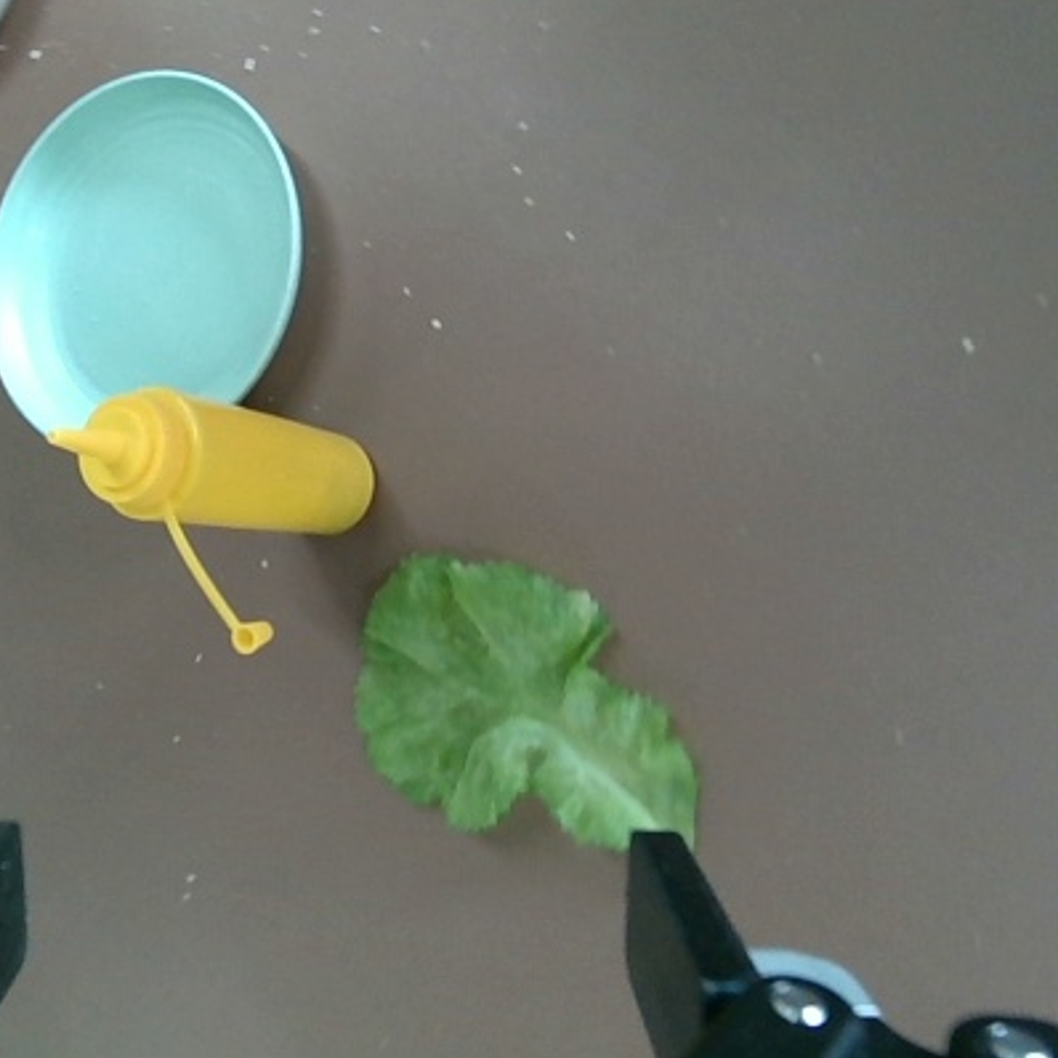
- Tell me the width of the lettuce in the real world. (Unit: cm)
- Best guess: 8.9 centimetres.
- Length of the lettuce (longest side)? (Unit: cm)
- Somewhere around 13.6 centimetres.
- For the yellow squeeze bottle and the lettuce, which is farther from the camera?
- The lettuce is farther.
